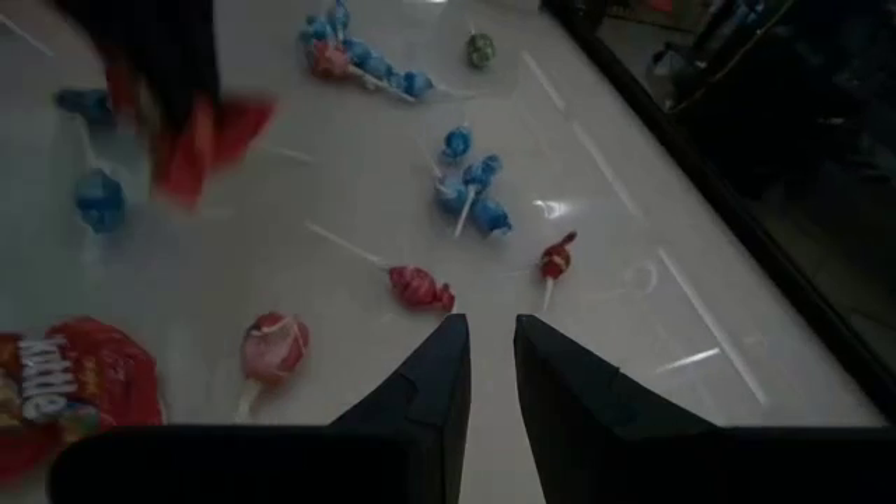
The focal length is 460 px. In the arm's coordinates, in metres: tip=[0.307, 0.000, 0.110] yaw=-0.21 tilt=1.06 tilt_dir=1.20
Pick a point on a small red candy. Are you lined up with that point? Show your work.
Small red candy: pixel (422, 294)
Going straight down, the gripper lands at: (400, 462)
Offset right in the picture ≈ 0.004 m
Offset up in the picture ≈ 0.083 m
Picture right, in the arm's axes = (cos(yaw), sin(yaw)) = (cos(-0.21), sin(-0.21)) = (0.978, -0.208)
Picture up, in the arm's axes = (-sin(yaw), cos(yaw)) = (0.208, 0.978)
Move = offset right * picture right + offset up * picture up = 0.004 * (0.978, -0.208) + 0.083 * (0.208, 0.978) = (0.021, 0.080) m
New position = tip + move = (0.307, 0.000) + (0.021, 0.080) = (0.328, 0.080) m
Length of the move = sqrt(0.021^2 + 0.080^2) = 0.083 m
Lined up (within 0.02 m)? 0.083 >= 0.02, so no
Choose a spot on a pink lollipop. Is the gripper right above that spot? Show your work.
Pink lollipop: pixel (275, 342)
Going straight down, the gripper lands at: (400, 462)
Offset right in the picture ≈ -0.061 m
Offset up in the picture ≈ 0.037 m
Picture right, in the arm's axes = (cos(yaw), sin(yaw)) = (cos(-0.21), sin(-0.21)) = (0.978, -0.208)
Picture up, in the arm's axes = (-sin(yaw), cos(yaw)) = (0.208, 0.978)
Move = offset right * picture right + offset up * picture up = -0.061 * (0.978, -0.208) + 0.037 * (0.208, 0.978) = (-0.052, 0.049) m
New position = tip + move = (0.307, 0.000) + (-0.052, 0.049) = (0.255, 0.049) m
Length of the move = sqrt((-0.052)^2 + 0.049^2) = 0.071 m
Lined up (within 0.02 m)? 0.071 >= 0.02, so no
